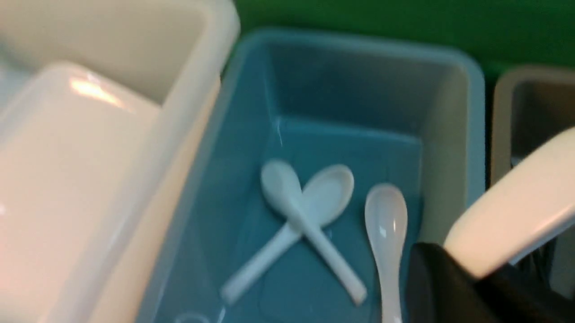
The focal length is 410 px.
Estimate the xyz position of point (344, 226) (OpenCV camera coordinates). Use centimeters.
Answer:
(4.7, 5.6, 39.9)

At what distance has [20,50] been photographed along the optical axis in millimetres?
513

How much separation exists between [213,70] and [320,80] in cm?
13.3

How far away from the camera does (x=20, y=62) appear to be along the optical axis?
1.717ft

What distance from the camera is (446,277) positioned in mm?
91

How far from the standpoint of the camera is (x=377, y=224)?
1.252ft

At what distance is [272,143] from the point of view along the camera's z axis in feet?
1.470

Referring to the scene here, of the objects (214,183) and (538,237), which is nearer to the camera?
(538,237)

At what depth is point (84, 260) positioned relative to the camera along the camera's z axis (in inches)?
9.86

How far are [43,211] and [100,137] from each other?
9.0 cm

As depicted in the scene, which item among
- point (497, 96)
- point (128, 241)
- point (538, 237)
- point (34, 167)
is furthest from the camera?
point (34, 167)

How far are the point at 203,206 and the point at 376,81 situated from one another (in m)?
0.209

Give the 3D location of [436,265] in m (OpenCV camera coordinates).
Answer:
(0.032, 0.022, 0.094)

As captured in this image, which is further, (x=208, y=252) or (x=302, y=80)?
(x=302, y=80)

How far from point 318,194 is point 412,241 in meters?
0.098

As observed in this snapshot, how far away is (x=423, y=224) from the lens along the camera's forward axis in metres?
0.384

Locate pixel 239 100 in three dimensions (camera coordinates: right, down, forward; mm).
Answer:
(-53, -63, 377)

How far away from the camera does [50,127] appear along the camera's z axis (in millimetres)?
432

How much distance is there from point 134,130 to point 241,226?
146mm

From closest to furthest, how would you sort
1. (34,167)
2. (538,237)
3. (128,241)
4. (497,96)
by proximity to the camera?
(538,237), (128,241), (497,96), (34,167)

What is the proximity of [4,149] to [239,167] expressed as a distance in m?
0.253

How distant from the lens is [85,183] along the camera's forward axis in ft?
1.324
